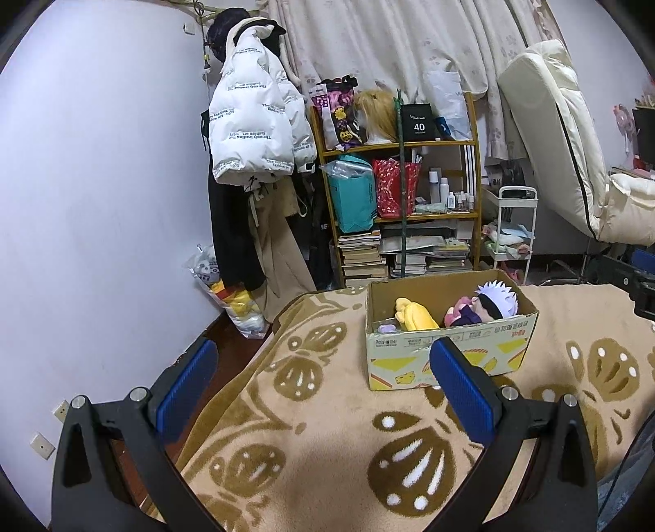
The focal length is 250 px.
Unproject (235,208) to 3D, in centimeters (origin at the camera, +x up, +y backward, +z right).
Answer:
(22.9, -93.9, -35.2)

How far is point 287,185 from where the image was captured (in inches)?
42.29

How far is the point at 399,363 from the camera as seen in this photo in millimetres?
297

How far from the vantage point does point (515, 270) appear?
1159mm

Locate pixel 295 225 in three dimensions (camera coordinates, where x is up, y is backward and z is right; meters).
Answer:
(0.196, -1.188, -0.136)

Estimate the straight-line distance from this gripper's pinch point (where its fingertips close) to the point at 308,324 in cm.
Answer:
41.6

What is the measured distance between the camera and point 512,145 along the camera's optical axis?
890mm

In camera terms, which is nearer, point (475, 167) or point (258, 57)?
point (258, 57)

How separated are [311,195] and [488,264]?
3.398 feet

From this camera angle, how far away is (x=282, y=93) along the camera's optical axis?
2.576ft

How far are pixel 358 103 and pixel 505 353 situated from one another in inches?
42.54

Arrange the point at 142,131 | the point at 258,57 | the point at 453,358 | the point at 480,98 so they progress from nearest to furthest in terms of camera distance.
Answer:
the point at 453,358
the point at 258,57
the point at 142,131
the point at 480,98

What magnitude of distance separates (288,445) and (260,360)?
8.67 inches

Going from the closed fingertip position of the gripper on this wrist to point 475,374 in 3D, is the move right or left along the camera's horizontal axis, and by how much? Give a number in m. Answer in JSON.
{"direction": "right", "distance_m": 0.054}

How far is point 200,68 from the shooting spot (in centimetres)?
94.6

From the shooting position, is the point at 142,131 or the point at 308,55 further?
the point at 308,55

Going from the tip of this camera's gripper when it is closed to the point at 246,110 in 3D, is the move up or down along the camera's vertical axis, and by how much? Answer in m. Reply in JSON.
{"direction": "up", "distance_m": 0.532}

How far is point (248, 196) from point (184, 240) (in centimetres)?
37.3

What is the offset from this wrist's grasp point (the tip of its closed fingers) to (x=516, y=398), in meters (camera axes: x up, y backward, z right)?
(-0.008, 0.075, 0.062)

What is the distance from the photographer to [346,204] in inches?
40.41

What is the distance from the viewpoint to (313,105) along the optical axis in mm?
910

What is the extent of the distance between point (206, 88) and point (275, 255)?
41.04 inches

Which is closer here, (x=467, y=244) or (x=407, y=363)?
(x=407, y=363)

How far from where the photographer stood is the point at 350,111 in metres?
0.926

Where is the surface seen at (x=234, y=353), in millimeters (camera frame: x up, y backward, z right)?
(-429, -1139, -443)

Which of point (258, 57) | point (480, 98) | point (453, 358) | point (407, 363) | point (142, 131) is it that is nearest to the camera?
point (453, 358)

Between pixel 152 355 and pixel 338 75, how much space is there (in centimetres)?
154.6
